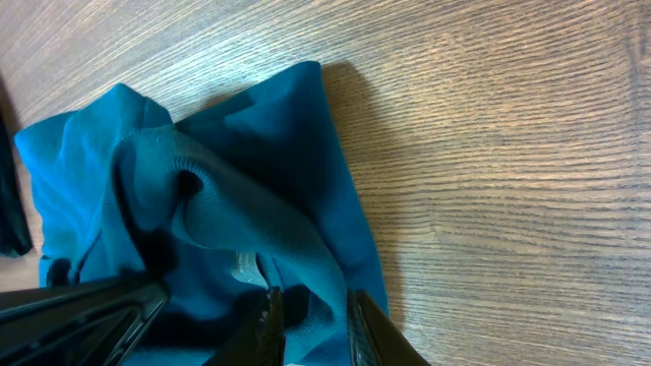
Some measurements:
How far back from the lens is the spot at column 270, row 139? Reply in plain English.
0.149 metres, roughly.
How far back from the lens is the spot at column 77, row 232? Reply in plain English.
0.191 metres, roughly.
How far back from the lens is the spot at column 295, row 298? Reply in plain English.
0.157 metres, roughly.
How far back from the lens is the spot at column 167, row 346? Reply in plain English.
0.164 metres, roughly.
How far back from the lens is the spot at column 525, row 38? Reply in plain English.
0.130 metres, roughly.
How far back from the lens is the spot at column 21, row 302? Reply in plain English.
0.128 metres, roughly.
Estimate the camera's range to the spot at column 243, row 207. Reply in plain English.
It's about 0.128 metres away.
